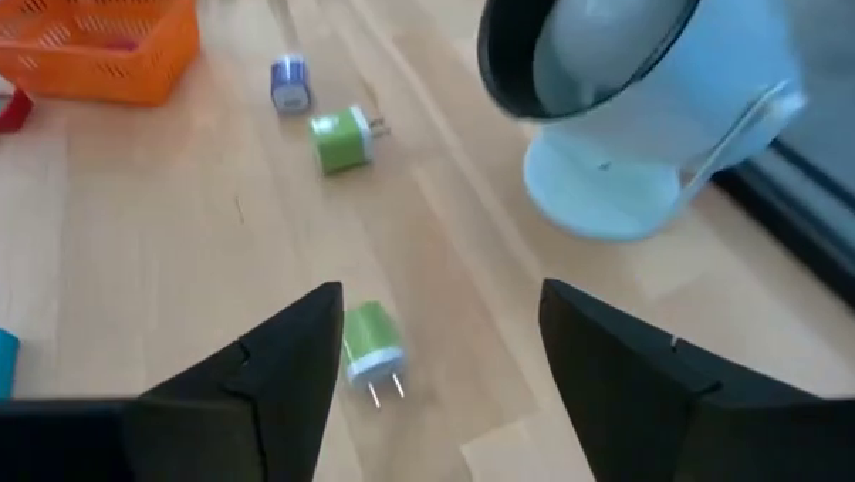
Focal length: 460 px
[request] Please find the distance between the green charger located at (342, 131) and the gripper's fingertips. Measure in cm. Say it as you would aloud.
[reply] twenty-three centimetres
